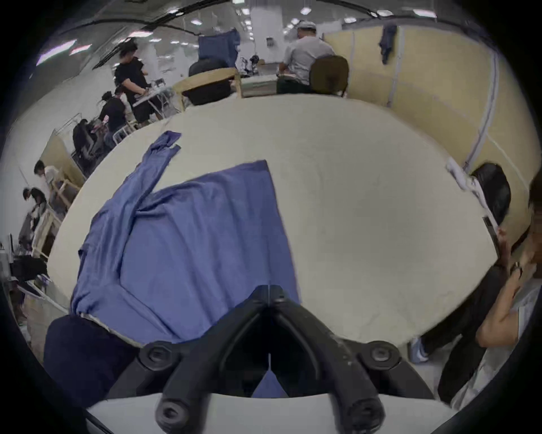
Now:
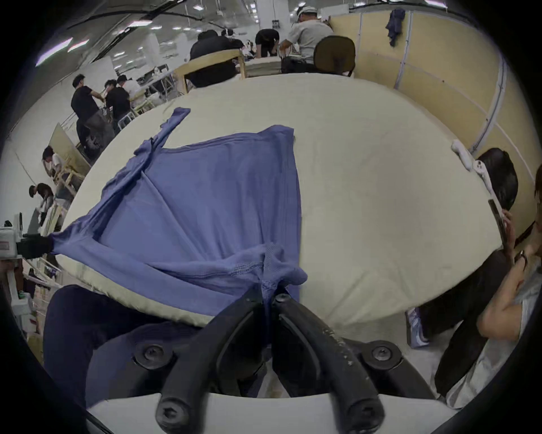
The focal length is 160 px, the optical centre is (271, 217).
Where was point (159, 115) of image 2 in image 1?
[156, 134]
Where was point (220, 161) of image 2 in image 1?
[223, 196]
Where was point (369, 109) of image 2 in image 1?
[366, 134]
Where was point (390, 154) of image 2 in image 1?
[392, 184]
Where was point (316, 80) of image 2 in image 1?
[311, 102]
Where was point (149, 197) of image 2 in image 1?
[146, 231]
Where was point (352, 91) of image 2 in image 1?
[347, 114]
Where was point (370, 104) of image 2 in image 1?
[366, 128]
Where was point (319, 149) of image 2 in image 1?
[325, 184]
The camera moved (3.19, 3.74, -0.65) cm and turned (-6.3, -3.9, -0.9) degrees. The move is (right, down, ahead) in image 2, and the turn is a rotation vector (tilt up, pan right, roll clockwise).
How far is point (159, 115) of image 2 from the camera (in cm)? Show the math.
In image 1: (156, 134)
Lens distortion: too large to triangulate
Depth ~ 60.4 cm
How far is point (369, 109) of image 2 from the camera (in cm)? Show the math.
In image 1: (366, 134)
Lens distortion: too large to triangulate
Depth ~ 38.4 cm
